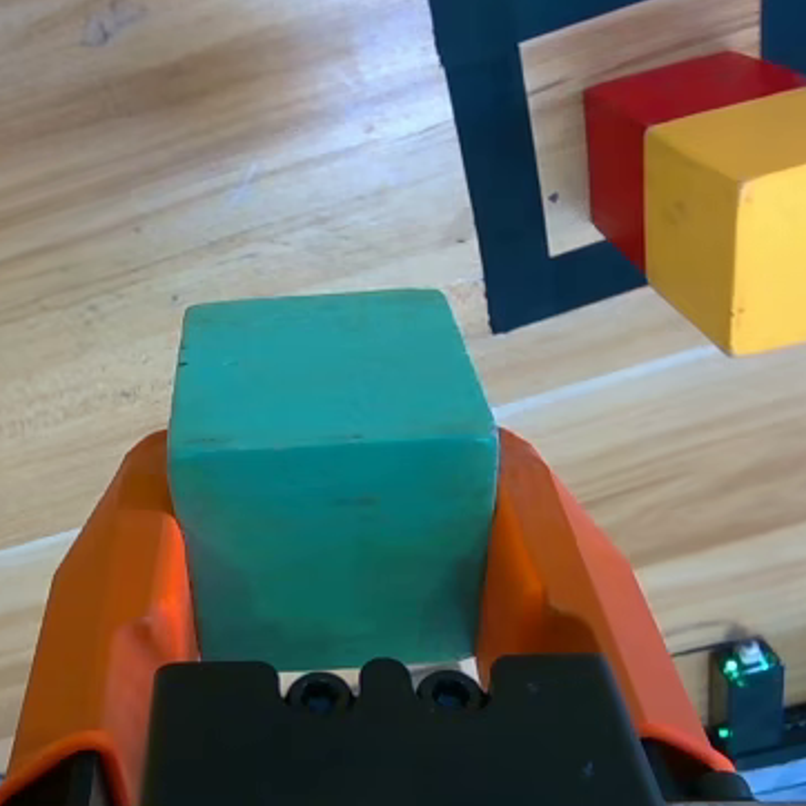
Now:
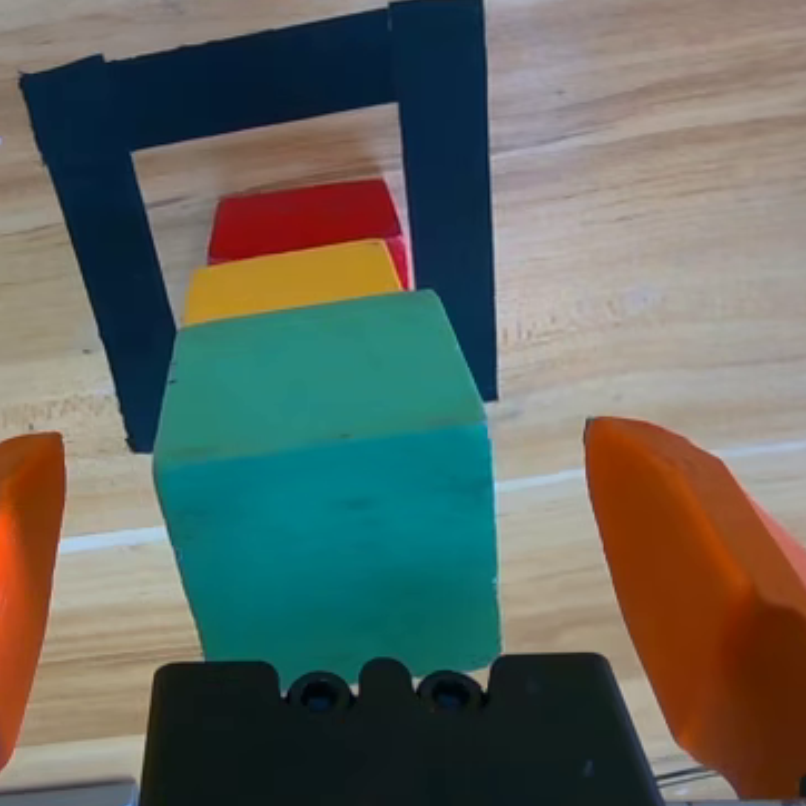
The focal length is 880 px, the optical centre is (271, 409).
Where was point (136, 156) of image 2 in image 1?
[524, 47]
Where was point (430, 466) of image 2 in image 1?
moved
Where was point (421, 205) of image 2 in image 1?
[772, 58]
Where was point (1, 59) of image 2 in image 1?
out of view
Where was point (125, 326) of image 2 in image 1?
[498, 212]
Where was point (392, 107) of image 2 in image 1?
out of view
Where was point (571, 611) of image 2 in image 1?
out of view
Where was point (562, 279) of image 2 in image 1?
out of view
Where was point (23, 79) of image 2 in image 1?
out of view
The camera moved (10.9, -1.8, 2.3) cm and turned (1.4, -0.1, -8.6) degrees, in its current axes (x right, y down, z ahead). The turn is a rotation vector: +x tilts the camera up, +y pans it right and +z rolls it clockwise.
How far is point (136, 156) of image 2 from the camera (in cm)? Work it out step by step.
Match in image 1: (524, 47)
Lens distortion: small
Without the rotation = (524, 47) rotated by (-1.4, 0.1, 8.6) degrees = (573, 113)
Shift in x = 573 - 136 = 437 px
Pixels from centre = 573 - 271 = 302 px
Depth = (focal length * move right - pixels from centre * move ahead) / shift = (880 * 10.9 - 302 * 2.3) / 437 = (9592 - 694.6) / 437 = 8897.4 / 437 = 20.4 cm
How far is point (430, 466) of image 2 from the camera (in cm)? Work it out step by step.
Match in image 1: it moved, so can't triangulate
Depth by eye ~ 10.7 cm
